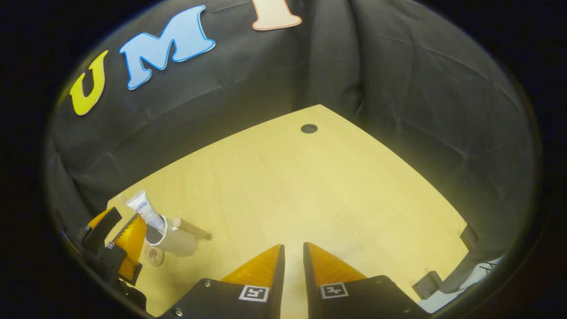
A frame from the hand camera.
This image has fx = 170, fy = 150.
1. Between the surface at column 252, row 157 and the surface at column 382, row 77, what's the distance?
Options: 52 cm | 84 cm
52 cm
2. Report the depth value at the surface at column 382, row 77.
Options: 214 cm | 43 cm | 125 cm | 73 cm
43 cm
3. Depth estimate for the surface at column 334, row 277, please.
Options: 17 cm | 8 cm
8 cm
